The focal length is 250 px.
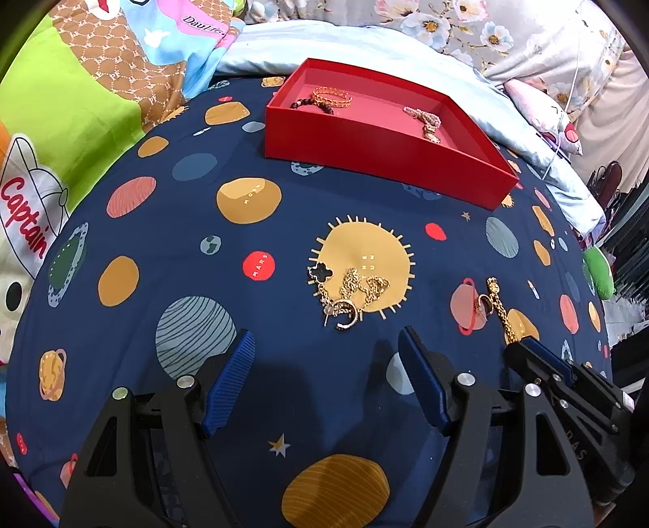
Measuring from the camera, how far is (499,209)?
230 mm

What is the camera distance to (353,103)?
0.300 m

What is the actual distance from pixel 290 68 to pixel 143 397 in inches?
17.47

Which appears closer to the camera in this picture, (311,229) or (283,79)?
(311,229)

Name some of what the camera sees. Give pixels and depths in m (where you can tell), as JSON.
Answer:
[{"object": "black clover", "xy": [320, 273], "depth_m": 0.149}, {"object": "red open box", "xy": [385, 163], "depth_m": 0.194}, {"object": "pale blue quilt", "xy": [527, 133]}, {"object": "gold bangle", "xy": [331, 95]}, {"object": "navy planet-print bedspread", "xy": [162, 244], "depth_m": 0.139}, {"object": "dark bead bracelet", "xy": [310, 101]}]

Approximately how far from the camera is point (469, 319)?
15.1 centimetres

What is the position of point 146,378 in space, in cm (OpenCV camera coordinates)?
(-9.4, 6.0, 9.6)

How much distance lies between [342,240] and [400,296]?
0.171 feet

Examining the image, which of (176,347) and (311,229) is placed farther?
(311,229)

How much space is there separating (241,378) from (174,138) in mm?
247

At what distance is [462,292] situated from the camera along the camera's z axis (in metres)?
0.162

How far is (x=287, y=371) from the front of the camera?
0.116 metres

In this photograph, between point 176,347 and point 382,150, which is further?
point 382,150

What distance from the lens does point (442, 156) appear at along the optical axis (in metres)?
0.178

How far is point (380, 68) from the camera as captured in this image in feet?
1.219

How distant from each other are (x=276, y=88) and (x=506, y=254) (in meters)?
0.374

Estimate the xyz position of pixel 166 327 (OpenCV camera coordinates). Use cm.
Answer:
(-8.6, 3.5, 11.3)

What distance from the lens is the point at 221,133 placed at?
0.708 ft
